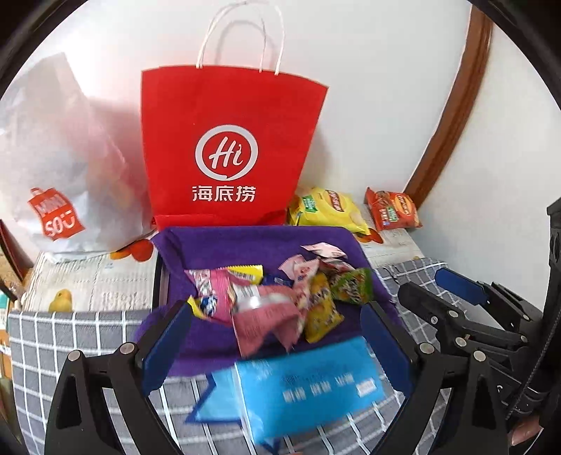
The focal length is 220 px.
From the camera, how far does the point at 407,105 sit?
369 mm

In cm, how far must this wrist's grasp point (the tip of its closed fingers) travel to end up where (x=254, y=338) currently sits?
7.2

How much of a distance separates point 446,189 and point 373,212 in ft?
0.896

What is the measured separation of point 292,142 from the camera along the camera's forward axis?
27.1 centimetres

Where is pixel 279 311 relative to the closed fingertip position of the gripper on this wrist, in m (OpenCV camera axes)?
(0.004, 0.029, 0.062)

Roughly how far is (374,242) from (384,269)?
89mm

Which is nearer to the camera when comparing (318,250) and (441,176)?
(318,250)

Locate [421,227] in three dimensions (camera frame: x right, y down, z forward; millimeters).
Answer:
(475, -51, 590)

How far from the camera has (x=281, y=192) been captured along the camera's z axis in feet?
1.086

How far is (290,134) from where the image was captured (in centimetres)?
26.1

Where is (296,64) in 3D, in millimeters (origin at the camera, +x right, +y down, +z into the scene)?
(34, -303, 271)

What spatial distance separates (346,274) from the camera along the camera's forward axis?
0.298 meters

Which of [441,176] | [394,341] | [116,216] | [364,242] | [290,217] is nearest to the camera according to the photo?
[394,341]

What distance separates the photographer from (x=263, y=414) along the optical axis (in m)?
0.150

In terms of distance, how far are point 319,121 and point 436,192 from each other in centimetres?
44.1

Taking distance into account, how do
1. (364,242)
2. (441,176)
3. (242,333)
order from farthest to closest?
(441,176) > (364,242) > (242,333)

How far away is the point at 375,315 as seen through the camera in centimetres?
9.1

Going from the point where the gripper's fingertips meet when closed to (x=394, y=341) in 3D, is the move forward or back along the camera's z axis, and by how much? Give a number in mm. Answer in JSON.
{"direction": "back", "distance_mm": 61}

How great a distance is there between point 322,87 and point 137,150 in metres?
0.310

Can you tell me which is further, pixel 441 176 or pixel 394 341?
pixel 441 176

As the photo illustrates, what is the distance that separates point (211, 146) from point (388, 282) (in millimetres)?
377

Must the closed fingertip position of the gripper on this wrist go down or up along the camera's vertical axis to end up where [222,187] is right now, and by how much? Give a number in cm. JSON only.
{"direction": "up", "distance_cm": 11.6}

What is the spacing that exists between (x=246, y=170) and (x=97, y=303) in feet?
0.969

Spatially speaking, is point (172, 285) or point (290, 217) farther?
point (290, 217)

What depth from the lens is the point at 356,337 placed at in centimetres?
22.8

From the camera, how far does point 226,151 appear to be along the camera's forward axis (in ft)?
0.853

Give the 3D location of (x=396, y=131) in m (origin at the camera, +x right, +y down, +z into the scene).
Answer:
(0.301, -0.280, 0.425)
